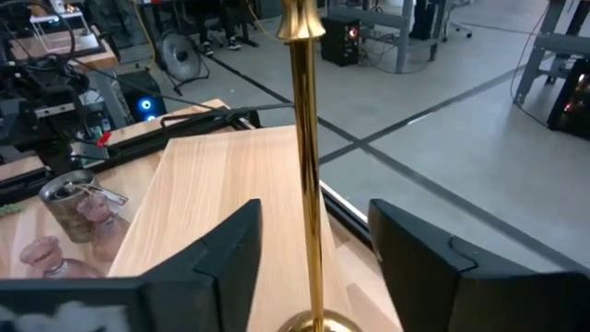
[request] Is the gap between the fingertips and the gold candlestick at x=301, y=29 smaller than 1.6 in? Reply YES or NO.
[reply] NO
